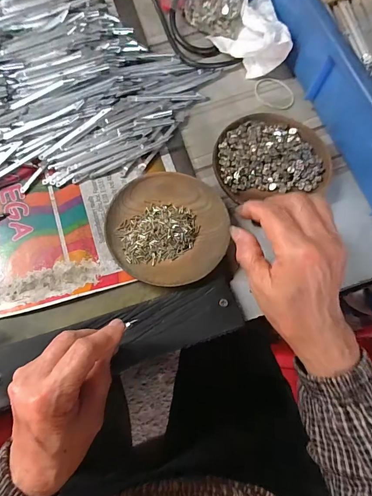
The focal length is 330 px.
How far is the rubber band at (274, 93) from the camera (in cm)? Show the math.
Edges: (254, 94), (294, 94)
Real span ≈ 4.6 cm
Span in the image = 294 - 254 = 40 px
Depth = focal length × real span / span in the image = 330 × 4.6 / 40 = 37.9 cm
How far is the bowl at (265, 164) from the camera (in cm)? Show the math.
Edges: (212, 159), (331, 159)
Real span ≈ 12.4 cm
Span in the image = 331 - 212 = 119 px
Depth = focal length × real span / span in the image = 330 × 12.4 / 119 = 34.4 cm
